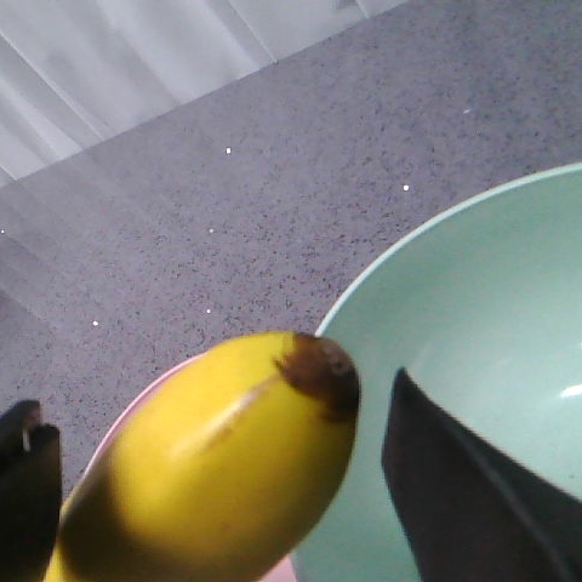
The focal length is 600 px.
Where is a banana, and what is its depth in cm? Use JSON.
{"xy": [226, 467], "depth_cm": 9.5}
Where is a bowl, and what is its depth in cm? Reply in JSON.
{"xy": [479, 303], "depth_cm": 26.5}
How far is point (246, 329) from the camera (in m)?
0.44
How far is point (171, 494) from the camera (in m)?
0.10
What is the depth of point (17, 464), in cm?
9.5
